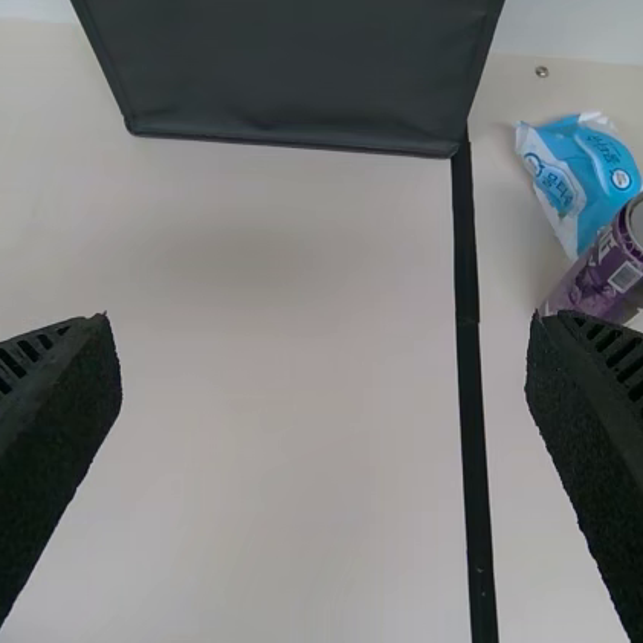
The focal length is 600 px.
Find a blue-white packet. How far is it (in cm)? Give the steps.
Location: (584, 170)
Endpoints: (538, 195), (628, 150)
Size in the image = √((628 - 538)² + (195 - 150)²) = 101 px
True size ≈ 7.9 cm
Depth = focal length × true size / size in the image = 600 × 7.9 / 101 = 46.9 cm
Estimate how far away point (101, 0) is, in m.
0.402
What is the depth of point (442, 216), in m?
0.511
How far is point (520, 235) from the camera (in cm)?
50.9
